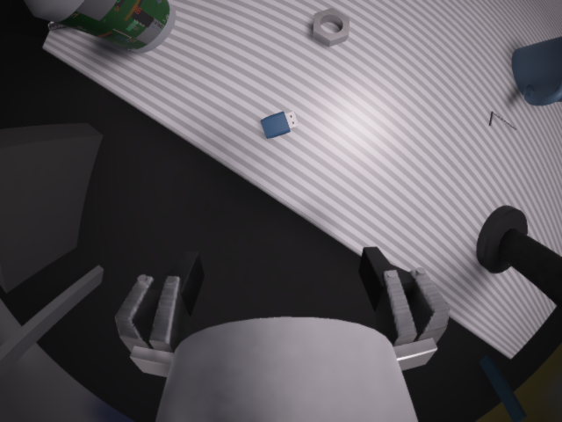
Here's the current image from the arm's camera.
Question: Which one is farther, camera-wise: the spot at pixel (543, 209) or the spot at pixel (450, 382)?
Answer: spot at pixel (450, 382)

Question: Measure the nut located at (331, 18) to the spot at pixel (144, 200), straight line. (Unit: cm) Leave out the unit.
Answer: 116.8

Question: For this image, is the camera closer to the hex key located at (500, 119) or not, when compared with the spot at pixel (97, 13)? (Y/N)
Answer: N

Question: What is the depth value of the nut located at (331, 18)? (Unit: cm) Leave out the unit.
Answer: 17.4

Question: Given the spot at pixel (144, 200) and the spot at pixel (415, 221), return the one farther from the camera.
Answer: spot at pixel (144, 200)

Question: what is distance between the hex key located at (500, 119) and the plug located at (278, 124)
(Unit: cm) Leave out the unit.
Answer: 25.9

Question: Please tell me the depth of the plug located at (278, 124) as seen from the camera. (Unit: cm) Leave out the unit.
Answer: 20.7

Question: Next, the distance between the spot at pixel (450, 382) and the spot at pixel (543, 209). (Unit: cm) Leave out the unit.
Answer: 219.8

